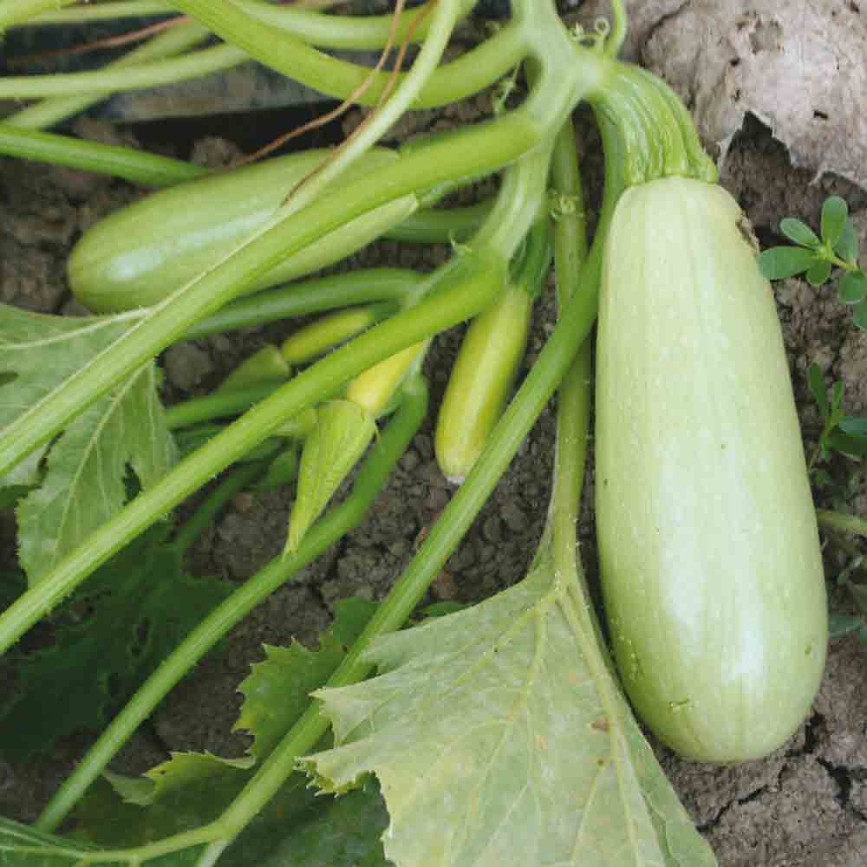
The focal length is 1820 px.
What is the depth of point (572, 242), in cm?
70.2
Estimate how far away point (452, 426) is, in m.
0.703
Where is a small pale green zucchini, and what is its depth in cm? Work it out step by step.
Location: (704, 481)
Edge pixels: (669, 178), (730, 759)
Apparent size = sqrt((730 - 669)^2 + (759 - 178)^2) = 584 px
Actual size ≈ 19.9 cm
Depth = focal length * actual size / apparent size = 1820 * 19.9 / 584 = 62.0 cm
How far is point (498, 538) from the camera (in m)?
0.751
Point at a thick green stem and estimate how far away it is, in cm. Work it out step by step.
Location: (435, 538)
Edge pixels: (231, 833), (596, 261)
Apparent size = sqrt((596 - 231)^2 + (833 - 261)^2) = 679 px
Actual size ≈ 23.9 cm
Depth = focal length * actual size / apparent size = 1820 * 23.9 / 679 = 64.1 cm
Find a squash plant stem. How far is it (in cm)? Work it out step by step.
Location: (244, 602)
Edge pixels: (35, 824), (424, 383)
Apparent size = sqrt((424 - 35)^2 + (824 - 383)^2) = 588 px
Actual size ≈ 21.3 cm
Depth = focal length * actual size / apparent size = 1820 * 21.3 / 588 = 65.9 cm
